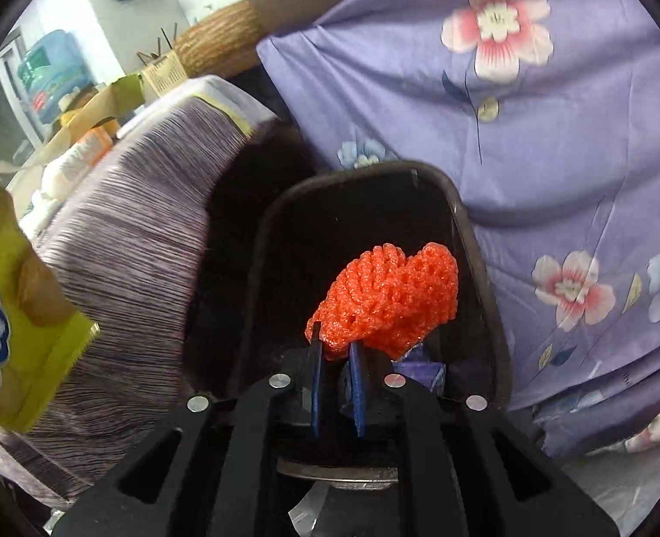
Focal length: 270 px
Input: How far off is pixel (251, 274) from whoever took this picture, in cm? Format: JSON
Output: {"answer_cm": 25.4}
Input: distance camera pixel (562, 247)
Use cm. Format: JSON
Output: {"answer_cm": 26.4}
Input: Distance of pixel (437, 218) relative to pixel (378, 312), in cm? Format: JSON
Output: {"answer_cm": 20.5}
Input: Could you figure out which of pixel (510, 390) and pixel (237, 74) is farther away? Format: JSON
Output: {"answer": "pixel (237, 74)"}
